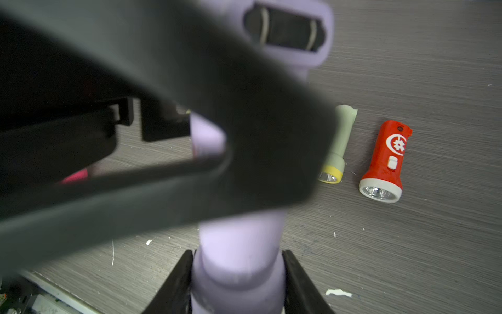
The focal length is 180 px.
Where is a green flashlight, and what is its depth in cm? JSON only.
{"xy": [332, 173], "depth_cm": 24.9}
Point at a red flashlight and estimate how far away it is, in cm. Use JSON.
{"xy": [380, 185], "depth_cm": 23.2}
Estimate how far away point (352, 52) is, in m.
0.346
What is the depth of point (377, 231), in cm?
25.7
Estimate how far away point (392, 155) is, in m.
0.246
